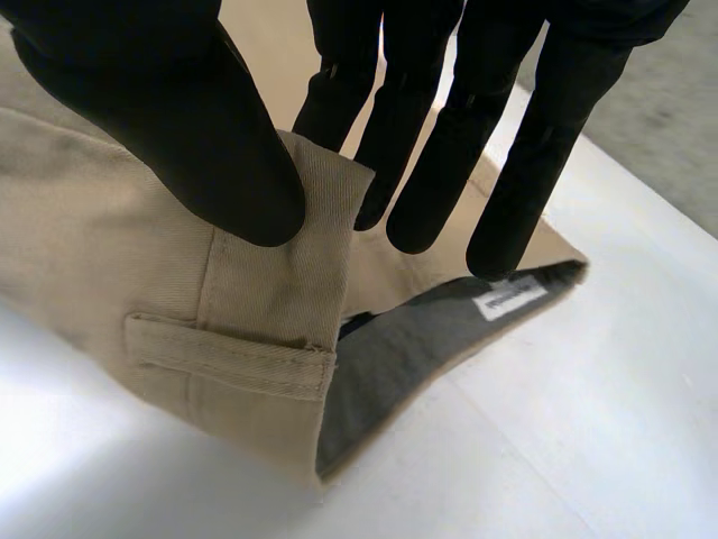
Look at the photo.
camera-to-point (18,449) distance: 152 mm
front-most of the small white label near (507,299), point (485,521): point (485,521)
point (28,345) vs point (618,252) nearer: point (28,345)
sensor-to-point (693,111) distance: 551 mm
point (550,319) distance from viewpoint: 286 mm
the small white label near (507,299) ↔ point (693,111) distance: 478 mm
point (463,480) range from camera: 197 mm
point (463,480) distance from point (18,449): 174 mm
